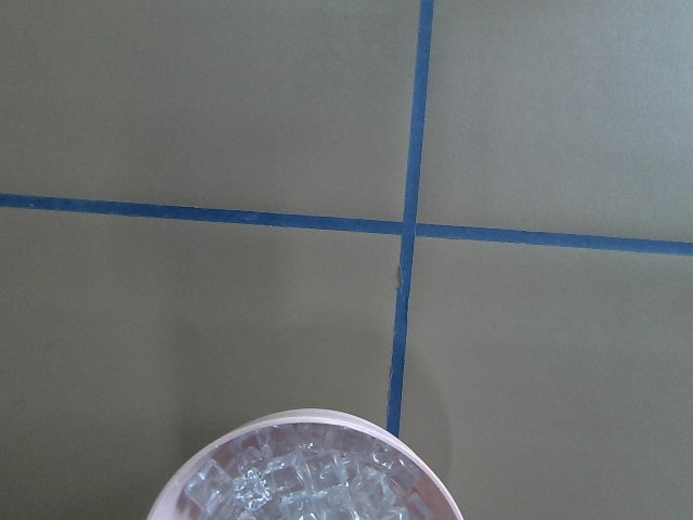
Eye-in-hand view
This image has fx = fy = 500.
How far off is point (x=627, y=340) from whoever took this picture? about 388 millimetres
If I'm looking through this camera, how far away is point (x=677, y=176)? about 385 millimetres
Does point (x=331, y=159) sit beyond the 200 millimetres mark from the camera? yes
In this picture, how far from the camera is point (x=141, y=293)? about 388 millimetres
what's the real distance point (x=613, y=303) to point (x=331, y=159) about 245 millimetres
